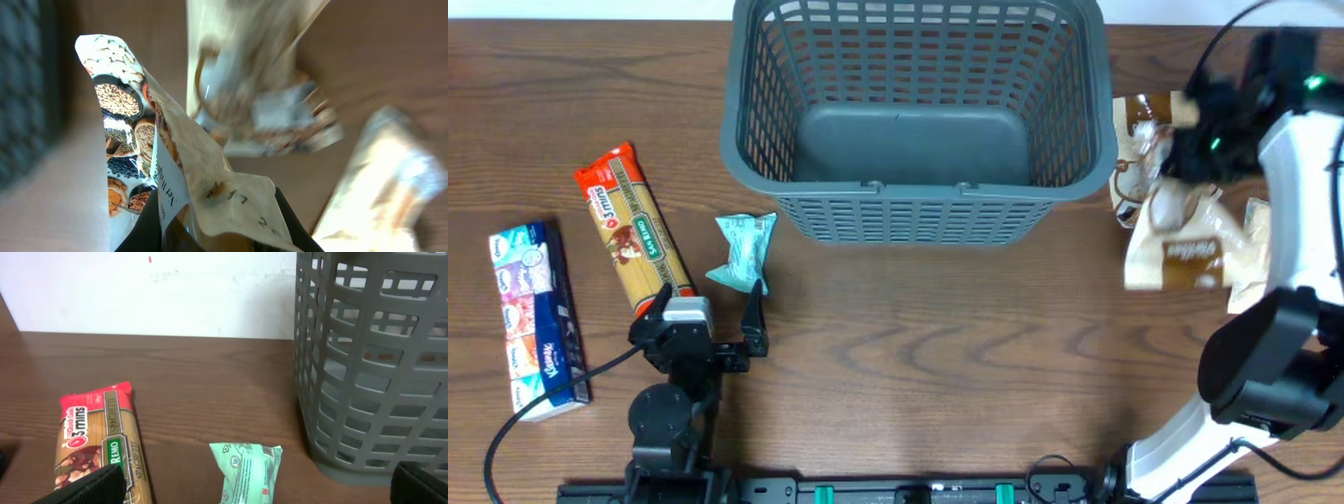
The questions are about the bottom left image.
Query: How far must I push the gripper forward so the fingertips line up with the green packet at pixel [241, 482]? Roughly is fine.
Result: 9cm
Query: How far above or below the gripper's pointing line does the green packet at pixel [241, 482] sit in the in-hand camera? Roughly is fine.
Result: down 10cm
